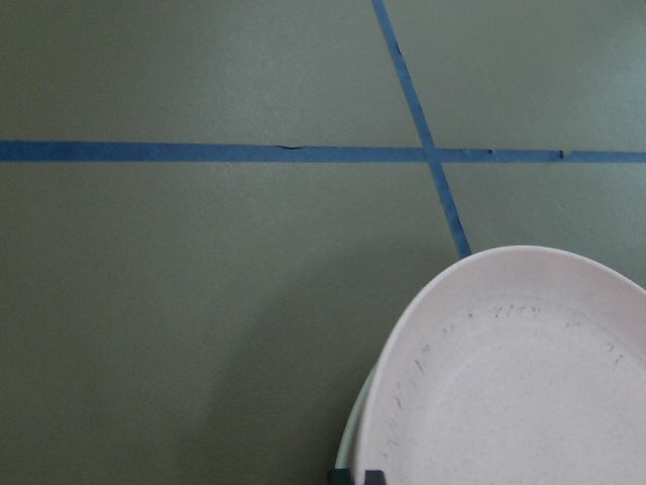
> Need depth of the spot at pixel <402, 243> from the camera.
~0.260 m
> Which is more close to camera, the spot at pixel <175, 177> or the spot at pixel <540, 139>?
The spot at pixel <175, 177>
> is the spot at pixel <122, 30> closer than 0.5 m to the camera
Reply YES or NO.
YES
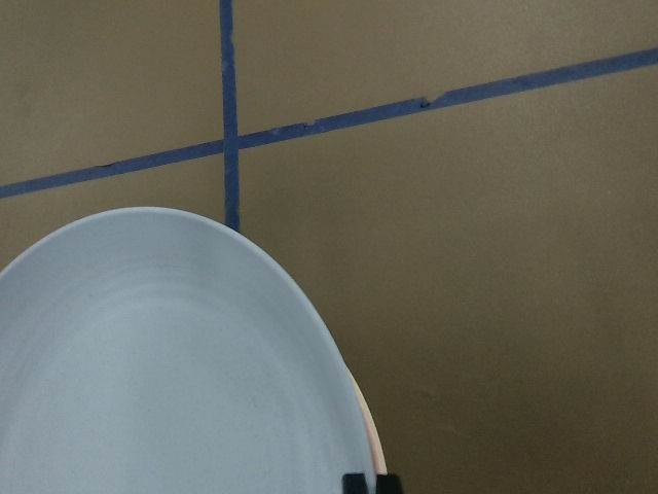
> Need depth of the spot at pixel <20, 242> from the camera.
~0.339 m
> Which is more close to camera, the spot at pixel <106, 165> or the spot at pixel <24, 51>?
The spot at pixel <106, 165>
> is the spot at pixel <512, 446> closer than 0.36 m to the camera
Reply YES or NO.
YES
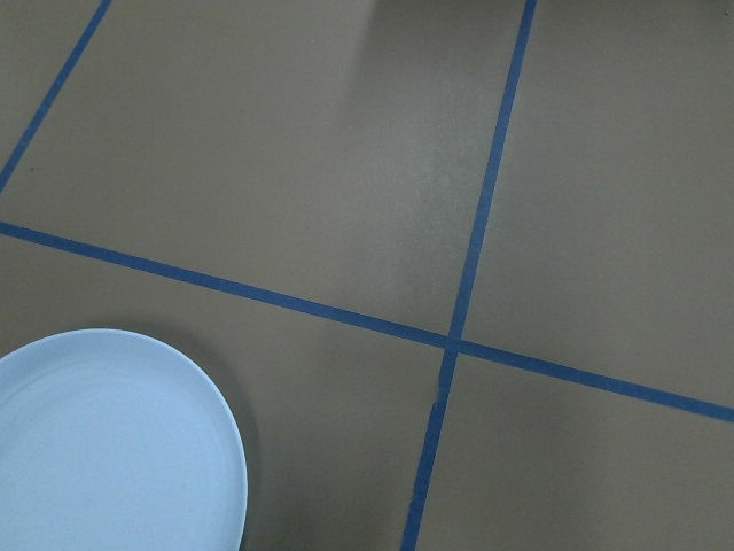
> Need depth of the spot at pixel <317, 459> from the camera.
~0.373 m
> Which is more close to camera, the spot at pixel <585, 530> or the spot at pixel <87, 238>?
The spot at pixel <585, 530>
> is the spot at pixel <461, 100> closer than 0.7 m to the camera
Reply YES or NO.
YES
